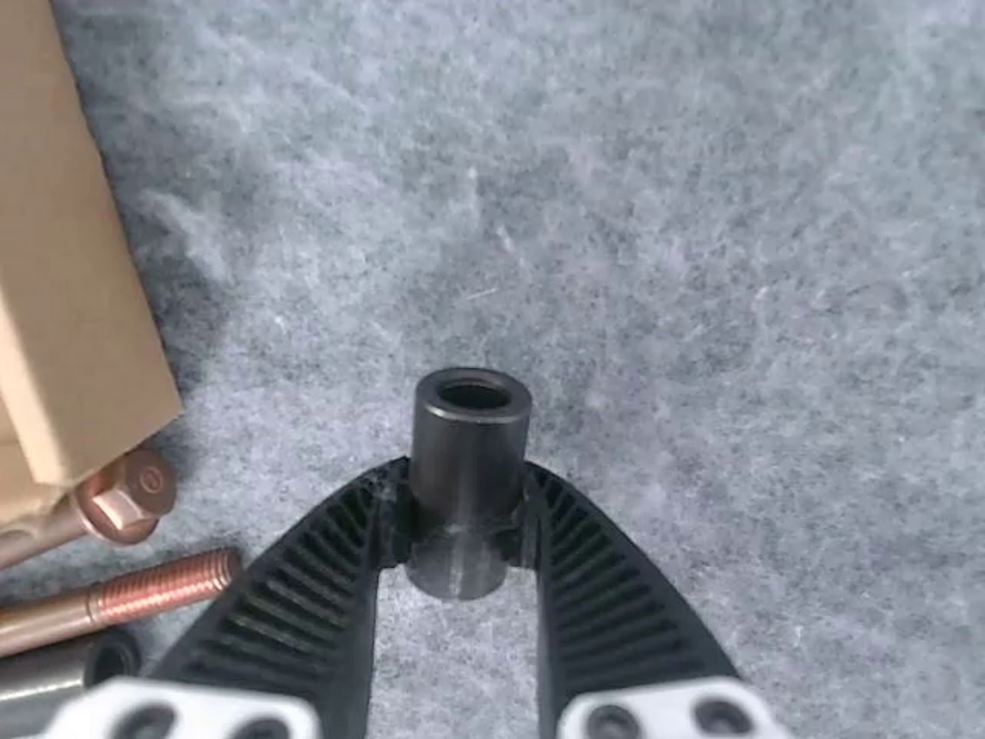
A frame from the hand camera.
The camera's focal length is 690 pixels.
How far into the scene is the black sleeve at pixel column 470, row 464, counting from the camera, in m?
0.106

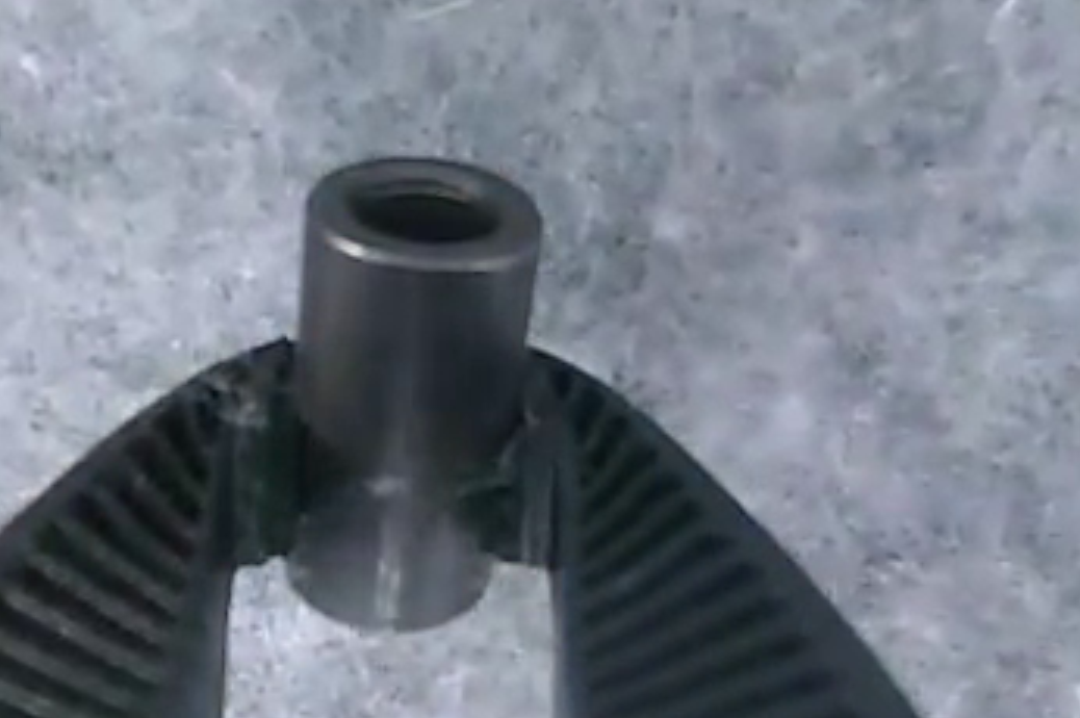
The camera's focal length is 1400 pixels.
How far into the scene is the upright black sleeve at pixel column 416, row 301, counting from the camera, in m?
0.105

